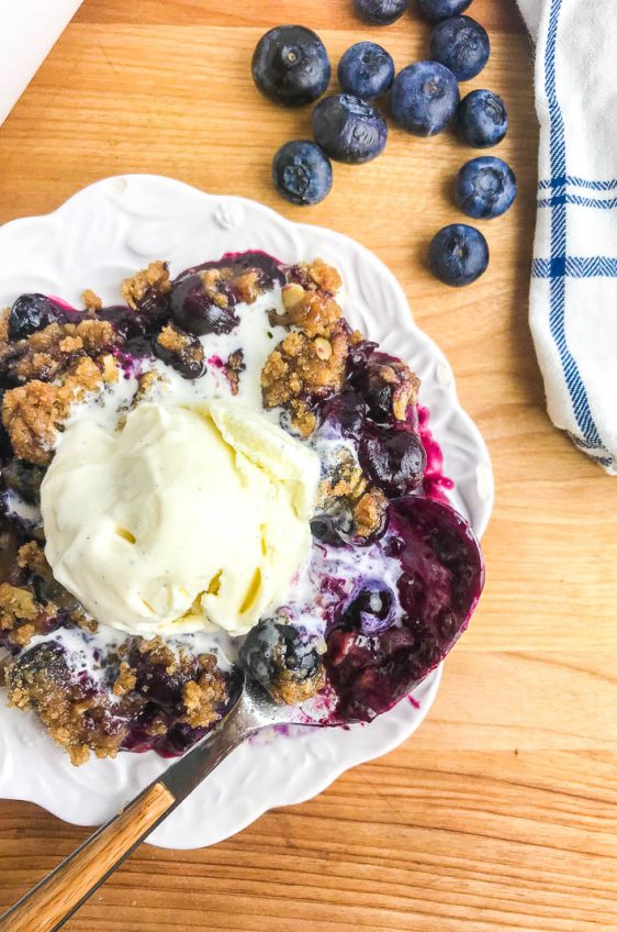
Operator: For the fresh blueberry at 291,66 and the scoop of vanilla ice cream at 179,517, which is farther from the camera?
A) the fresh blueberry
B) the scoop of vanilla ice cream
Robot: A
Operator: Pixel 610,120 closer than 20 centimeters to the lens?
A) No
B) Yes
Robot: A
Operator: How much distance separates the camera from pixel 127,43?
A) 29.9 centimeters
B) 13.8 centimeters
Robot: A
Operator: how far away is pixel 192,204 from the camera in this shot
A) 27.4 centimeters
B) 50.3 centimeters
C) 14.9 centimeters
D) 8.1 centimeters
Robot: A
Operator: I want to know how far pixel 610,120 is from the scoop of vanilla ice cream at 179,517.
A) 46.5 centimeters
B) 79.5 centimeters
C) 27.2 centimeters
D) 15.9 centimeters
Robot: D
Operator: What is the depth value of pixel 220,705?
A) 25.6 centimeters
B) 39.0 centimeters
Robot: A
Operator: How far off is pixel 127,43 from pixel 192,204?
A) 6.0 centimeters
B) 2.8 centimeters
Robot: A
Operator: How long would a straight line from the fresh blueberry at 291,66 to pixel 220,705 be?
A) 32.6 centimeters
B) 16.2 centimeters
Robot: B
